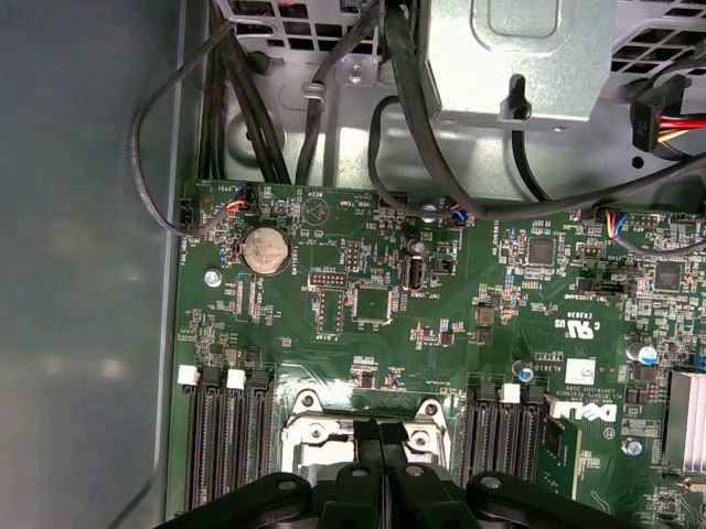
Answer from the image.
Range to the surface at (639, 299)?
19.6cm
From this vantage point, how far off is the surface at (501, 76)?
11.3cm
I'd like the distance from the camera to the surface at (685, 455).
18.7cm
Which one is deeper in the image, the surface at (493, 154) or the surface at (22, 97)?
the surface at (493, 154)
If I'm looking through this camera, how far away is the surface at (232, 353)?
19.4cm
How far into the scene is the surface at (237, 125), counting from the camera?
21.0cm
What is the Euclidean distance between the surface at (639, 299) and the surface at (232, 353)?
18.5cm
